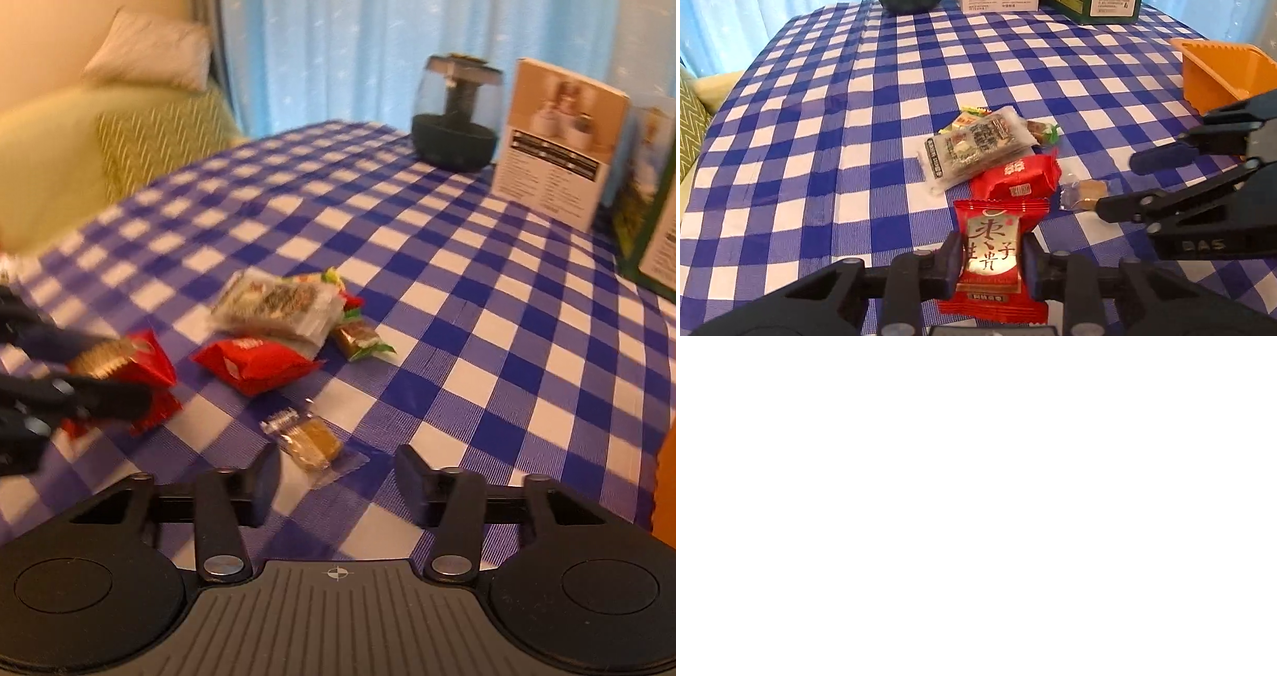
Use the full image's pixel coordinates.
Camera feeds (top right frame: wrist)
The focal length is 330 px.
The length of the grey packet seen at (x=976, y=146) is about 90 millimetres.
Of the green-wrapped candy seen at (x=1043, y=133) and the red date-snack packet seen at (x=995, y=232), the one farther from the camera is the green-wrapped candy.
